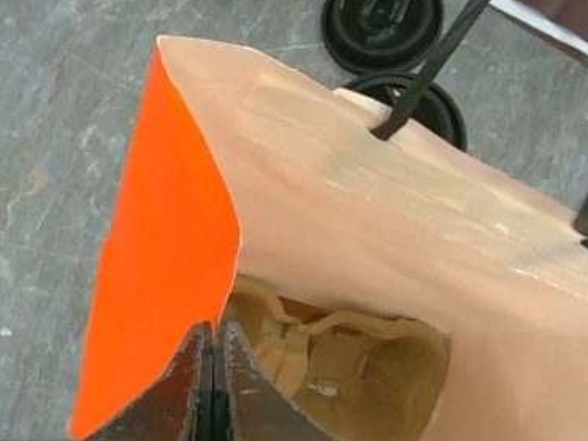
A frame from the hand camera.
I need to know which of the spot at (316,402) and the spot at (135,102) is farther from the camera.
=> the spot at (135,102)
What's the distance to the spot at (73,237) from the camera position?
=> approximately 48.7 centimeters
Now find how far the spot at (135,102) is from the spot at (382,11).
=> approximately 20.3 centimeters
